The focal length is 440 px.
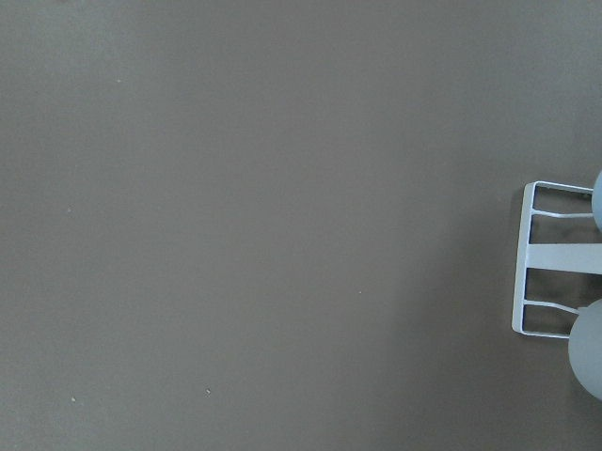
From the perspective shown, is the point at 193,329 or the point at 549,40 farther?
the point at 549,40

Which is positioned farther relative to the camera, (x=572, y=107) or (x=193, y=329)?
(x=572, y=107)

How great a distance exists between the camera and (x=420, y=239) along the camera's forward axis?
0.378 metres

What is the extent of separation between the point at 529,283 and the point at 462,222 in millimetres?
79

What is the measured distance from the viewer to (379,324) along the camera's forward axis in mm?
372

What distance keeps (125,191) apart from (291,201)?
0.139 metres

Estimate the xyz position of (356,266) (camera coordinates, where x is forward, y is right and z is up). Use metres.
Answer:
(0.374, 0.047, -0.033)

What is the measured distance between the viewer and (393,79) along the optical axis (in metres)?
0.384

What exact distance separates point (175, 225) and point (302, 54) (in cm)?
18.3

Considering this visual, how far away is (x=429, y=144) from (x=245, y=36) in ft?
0.607

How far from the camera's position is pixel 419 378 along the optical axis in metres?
0.371

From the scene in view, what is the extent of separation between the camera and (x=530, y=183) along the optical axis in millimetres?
382

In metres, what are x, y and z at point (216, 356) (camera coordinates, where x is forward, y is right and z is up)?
(0.363, -0.070, -0.107)

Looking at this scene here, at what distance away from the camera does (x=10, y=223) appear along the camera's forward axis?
35.9cm

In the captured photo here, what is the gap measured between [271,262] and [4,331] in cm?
22.4

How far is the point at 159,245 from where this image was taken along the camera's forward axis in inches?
14.36

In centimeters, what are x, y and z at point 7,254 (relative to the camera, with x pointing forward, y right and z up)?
(35.7, -24.1, -2.1)

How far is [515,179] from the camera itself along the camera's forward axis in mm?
386

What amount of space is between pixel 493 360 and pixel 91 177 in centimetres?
37.5

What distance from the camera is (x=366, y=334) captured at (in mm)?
371
